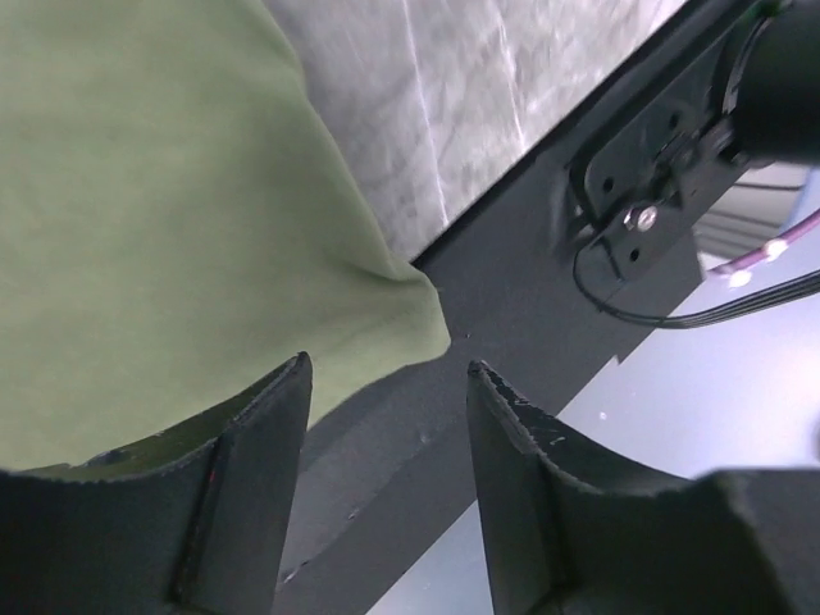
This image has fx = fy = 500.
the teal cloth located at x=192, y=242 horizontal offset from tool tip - Left by 6 cm
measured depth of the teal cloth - 15 cm
